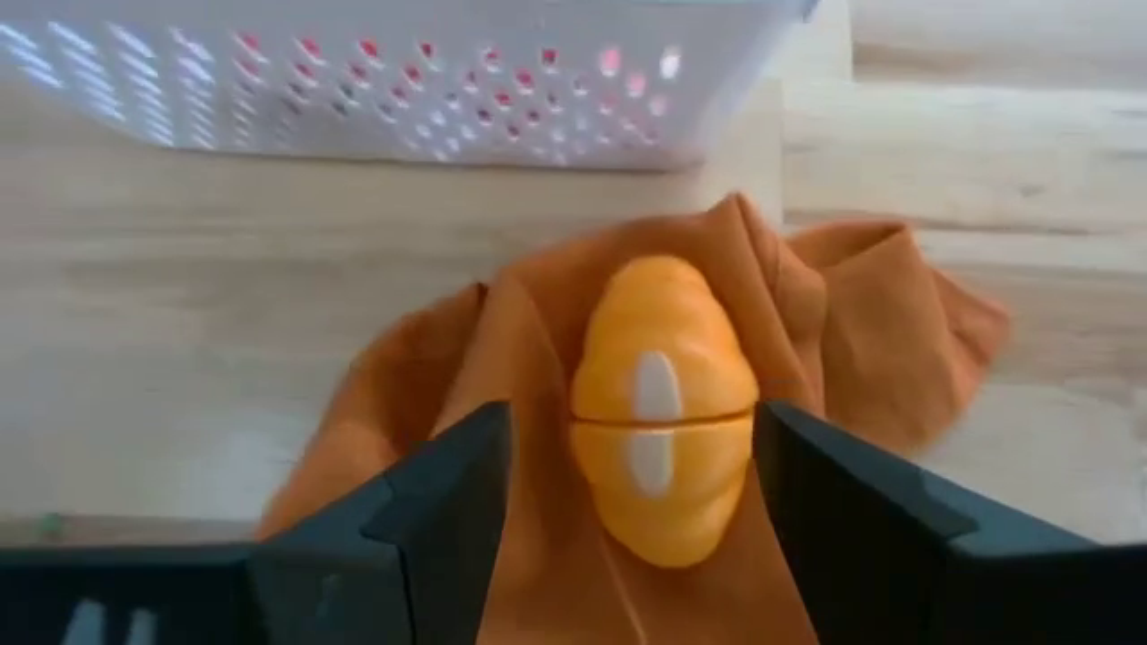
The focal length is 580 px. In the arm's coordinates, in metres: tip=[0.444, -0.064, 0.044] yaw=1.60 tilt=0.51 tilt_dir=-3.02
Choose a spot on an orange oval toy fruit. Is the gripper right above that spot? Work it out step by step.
Orange oval toy fruit: pixel (664, 396)
Spot straight below the gripper: (640, 420)
Gap right in the picture: about 0.005 m
Gap up in the picture: about 0.005 m
Picture right, in the arm's axes = (cos(yaw), sin(yaw)) = (cos(1.60), sin(1.60)) = (-0.029, 1.000)
Picture up, in the arm's axes = (-sin(yaw), cos(yaw)) = (-1.000, -0.029)
Move = gap right * picture right + gap up * picture up = 0.005 * (-0.029, 1.000) + 0.005 * (-1.000, -0.029) = (-0.005, 0.005) m
Target = tip + move = (0.444, -0.064) + (-0.005, 0.005) = (0.439, -0.059) m
Length of the move = sqrt((-0.005)^2 + 0.005^2) = 0.007 m
Lined up (within 0.02 m)? 0.007 < 0.02, so yes
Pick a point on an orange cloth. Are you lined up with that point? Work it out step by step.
Orange cloth: pixel (870, 341)
Spot straight below the gripper: (640, 420)
Gap right in the picture: about 0.060 m
Gap up in the picture: about 0.020 m
Picture right, in the arm's axes = (cos(yaw), sin(yaw)) = (cos(1.60), sin(1.60)) = (-0.029, 1.000)
Picture up, in the arm's axes = (-sin(yaw), cos(yaw)) = (-1.000, -0.029)
Move = gap right * picture right + gap up * picture up = 0.060 * (-0.029, 1.000) + 0.020 * (-1.000, -0.029) = (-0.022, 0.059) m
Target = tip + move = (0.444, -0.064) + (-0.022, 0.059) = (0.422, -0.005) m
Length of the move = sqrt((-0.022)^2 + 0.059^2) = 0.063 m
Lined up (within 0.02 m)? 0.063 >= 0.02, so no
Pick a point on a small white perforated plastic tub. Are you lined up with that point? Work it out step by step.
Small white perforated plastic tub: pixel (583, 83)
Spot straight below the gripper: (640, 420)
Gap right in the picture: about -0.012 m
Gap up in the picture: about 0.066 m
Picture right, in the arm's axes = (cos(yaw), sin(yaw)) = (cos(1.60), sin(1.60)) = (-0.029, 1.000)
Picture up, in the arm's axes = (-sin(yaw), cos(yaw)) = (-1.000, -0.029)
Move = gap right * picture right + gap up * picture up = -0.012 * (-0.029, 1.000) + 0.066 * (-1.000, -0.029) = (-0.066, -0.014) m
Target = tip + move = (0.444, -0.064) + (-0.066, -0.014) = (0.378, -0.078) m
Length of the move = sqrt((-0.066)^2 + (-0.014)^2) = 0.067 m
Lined up (within 0.02 m)? 0.067 >= 0.02, so no
